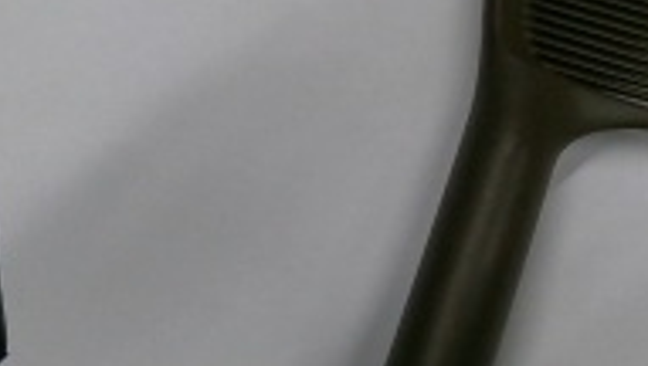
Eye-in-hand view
What is the depth value of the surface at x=229, y=205?
a: 15.6 in b: 9.9 in c: 6.2 in d: 24.8 in
Answer: c
Between the dark comb at x=534, y=140 and the surface at x=229, y=160, how far is it?
a: 2.5 in b: 1.7 in c: 1.1 in
Answer: a
Find the depth of the surface at x=578, y=15.
a: 6.1 in b: 11.9 in
Answer: a
